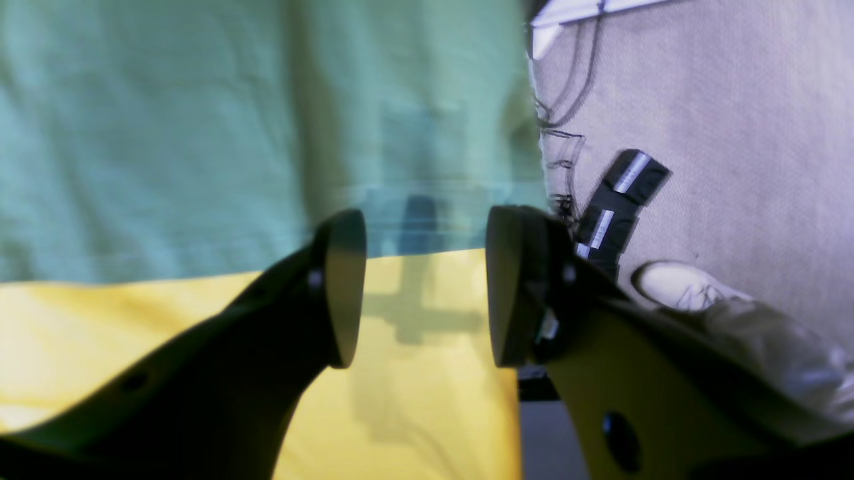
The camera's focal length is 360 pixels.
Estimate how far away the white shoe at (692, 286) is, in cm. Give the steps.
True size ≈ 11.9 cm
Edge pixels: (682, 311), (700, 269)
Size in pixels = √((700 - 682)² + (311 - 269)²) = 46 px
Distance from the camera = focal length · true size / size in pixels = 360 · 11.9 / 46 = 93.1 cm
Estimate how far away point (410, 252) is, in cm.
18.0
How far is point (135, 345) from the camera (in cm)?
20.4
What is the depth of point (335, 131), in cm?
16.6
